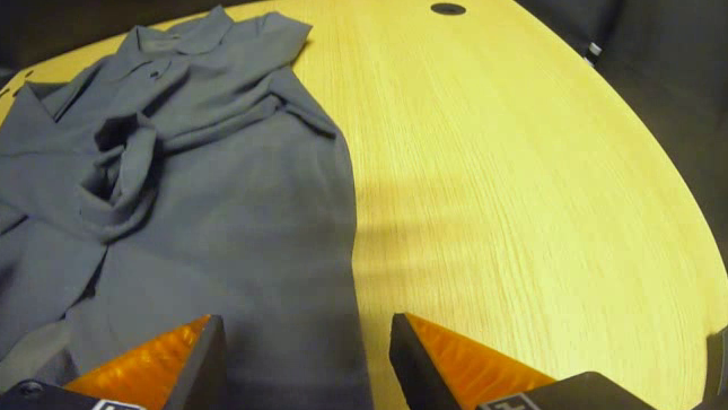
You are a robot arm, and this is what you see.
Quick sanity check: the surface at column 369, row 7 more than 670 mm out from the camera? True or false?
false
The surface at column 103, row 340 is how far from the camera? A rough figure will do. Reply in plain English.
Looks like 196 mm.
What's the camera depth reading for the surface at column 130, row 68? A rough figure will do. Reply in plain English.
Its depth is about 448 mm.
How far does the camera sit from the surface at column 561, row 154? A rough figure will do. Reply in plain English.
Roughly 307 mm from the viewpoint.
